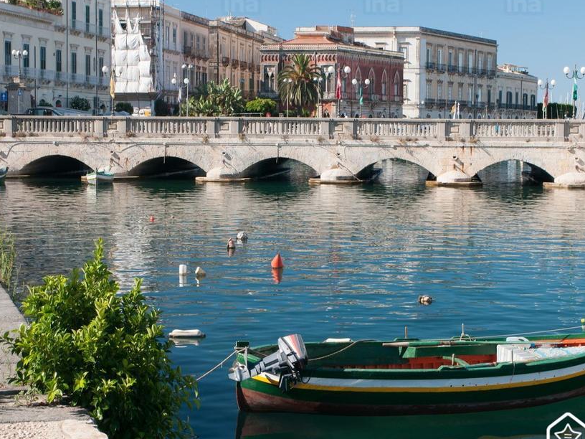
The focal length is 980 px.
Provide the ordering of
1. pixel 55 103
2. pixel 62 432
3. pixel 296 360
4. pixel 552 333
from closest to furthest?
pixel 62 432
pixel 296 360
pixel 552 333
pixel 55 103

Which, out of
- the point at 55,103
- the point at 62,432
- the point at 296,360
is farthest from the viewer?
the point at 55,103

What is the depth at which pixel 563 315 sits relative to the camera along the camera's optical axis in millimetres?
21211

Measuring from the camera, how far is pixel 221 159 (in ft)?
186

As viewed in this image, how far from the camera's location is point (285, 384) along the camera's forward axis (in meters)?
13.9

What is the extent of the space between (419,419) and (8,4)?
2492 inches

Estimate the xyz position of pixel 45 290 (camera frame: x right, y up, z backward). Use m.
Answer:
(-2.67, -0.76, -10.60)

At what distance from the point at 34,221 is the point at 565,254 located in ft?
64.3

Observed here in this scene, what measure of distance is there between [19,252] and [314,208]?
55.7 feet

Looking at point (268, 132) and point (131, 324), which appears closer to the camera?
point (131, 324)

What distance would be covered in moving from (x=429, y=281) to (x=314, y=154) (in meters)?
31.4

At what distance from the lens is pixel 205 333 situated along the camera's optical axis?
752 inches

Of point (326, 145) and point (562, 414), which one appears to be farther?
point (326, 145)

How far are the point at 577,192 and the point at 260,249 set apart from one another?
25823 millimetres

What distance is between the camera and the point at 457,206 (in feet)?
147

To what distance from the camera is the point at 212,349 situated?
18029 millimetres

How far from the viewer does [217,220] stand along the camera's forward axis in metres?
38.4

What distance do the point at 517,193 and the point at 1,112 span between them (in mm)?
37558

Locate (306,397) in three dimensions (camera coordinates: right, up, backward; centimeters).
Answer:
(20, -256, -1413)

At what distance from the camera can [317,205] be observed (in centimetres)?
4486

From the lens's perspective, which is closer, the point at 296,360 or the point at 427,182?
the point at 296,360

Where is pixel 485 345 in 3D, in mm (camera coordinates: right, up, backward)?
(3130, -2038, -15816)

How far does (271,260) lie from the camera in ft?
93.5
